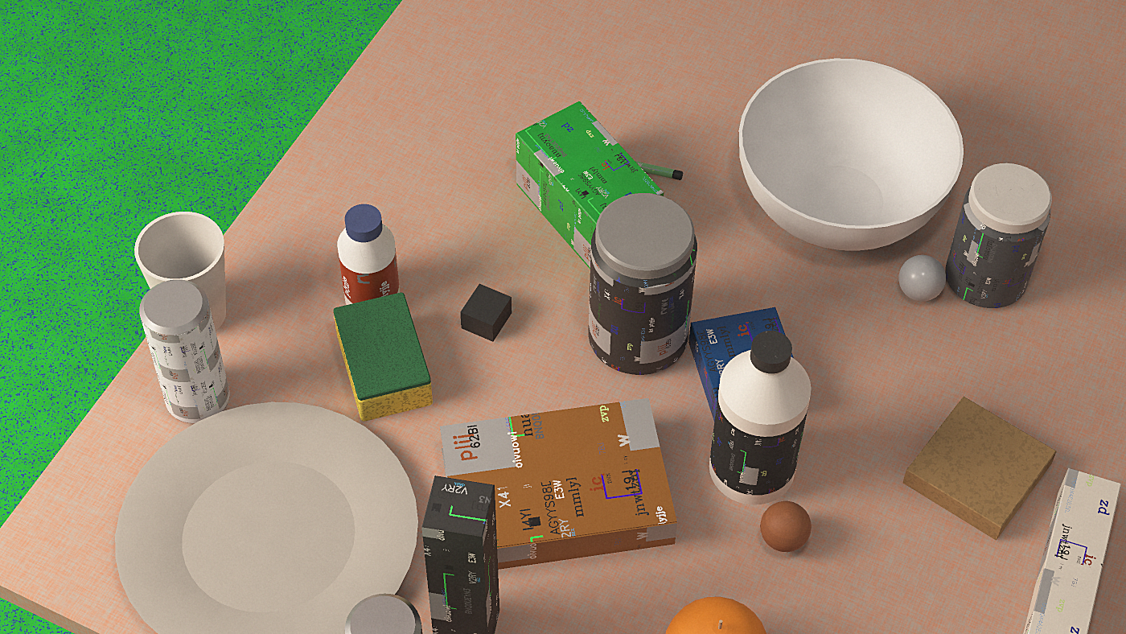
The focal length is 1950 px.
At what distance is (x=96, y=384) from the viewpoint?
2.498 meters

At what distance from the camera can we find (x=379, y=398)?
1579 mm

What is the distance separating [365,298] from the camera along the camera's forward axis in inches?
64.49

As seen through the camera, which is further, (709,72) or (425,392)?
(709,72)

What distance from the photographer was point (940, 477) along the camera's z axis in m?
1.549

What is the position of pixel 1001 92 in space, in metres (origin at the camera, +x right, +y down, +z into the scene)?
(0.410, -0.210, 1.819)

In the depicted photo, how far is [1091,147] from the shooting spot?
1.780 meters

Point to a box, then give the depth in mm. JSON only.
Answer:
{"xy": [979, 467], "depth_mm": 1554}

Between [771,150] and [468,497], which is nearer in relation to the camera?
[468,497]

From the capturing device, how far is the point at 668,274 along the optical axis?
5.008 ft

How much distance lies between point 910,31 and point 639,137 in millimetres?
296

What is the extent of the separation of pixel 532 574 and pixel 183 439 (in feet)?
0.999

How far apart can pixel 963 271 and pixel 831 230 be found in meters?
0.122

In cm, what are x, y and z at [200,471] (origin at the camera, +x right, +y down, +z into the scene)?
(-29.1, 12.3, 156.2)

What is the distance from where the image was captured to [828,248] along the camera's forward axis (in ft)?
5.469

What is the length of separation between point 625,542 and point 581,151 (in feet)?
1.172

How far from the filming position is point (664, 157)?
1.770 meters

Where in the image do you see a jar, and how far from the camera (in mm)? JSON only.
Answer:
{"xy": [999, 235], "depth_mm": 1591}

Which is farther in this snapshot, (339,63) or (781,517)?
(339,63)
